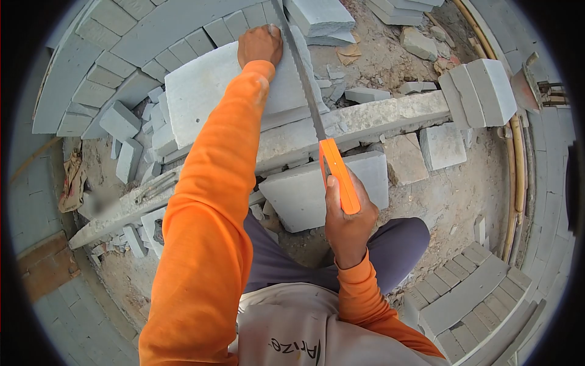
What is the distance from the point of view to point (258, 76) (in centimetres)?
25.0

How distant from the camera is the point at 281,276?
1.457ft

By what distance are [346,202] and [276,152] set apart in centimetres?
27.3

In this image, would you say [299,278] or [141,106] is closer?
[299,278]

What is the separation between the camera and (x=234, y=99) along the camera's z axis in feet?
0.730

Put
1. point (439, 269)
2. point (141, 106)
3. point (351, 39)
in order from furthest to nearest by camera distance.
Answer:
point (439, 269) → point (141, 106) → point (351, 39)

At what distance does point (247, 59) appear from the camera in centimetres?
28.2

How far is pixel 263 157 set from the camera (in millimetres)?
468

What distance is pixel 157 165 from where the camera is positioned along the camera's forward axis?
619mm

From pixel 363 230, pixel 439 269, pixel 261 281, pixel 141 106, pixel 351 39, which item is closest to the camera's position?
pixel 363 230

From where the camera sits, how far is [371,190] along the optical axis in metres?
0.588

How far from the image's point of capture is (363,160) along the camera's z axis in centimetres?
55.7

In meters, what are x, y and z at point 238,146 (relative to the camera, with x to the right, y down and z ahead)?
(-0.066, -0.048, 0.209)

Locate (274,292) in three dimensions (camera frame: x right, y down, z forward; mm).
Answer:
(-54, 270, 433)

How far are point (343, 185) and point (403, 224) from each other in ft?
1.089

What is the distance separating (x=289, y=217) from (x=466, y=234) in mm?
1109

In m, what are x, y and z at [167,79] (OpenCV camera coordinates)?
(-0.303, -0.257, 0.313)

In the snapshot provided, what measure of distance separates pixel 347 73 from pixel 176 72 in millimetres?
646

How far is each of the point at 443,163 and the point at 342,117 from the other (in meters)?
0.564

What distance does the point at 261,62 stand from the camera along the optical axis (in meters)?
0.266

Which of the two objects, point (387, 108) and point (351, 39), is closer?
point (387, 108)

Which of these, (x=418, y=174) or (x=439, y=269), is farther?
(x=439, y=269)

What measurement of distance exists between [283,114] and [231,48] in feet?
0.709
